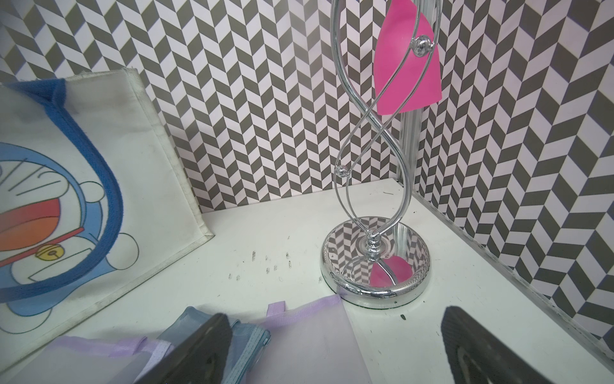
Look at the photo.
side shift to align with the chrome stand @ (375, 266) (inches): right 2.5
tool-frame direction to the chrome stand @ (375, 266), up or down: down
